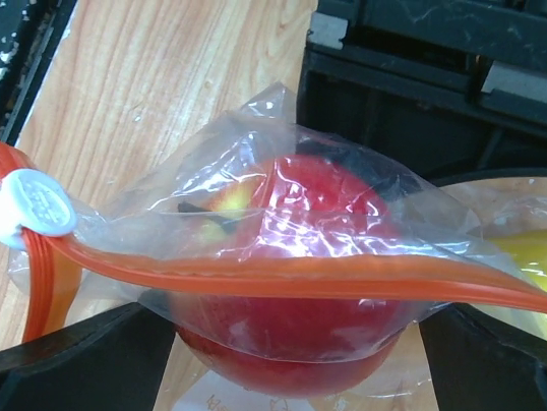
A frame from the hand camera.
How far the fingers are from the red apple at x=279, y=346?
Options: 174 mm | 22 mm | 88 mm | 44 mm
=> 44 mm
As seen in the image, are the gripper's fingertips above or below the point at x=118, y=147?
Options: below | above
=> below
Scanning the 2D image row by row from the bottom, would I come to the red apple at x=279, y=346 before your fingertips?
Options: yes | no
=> yes
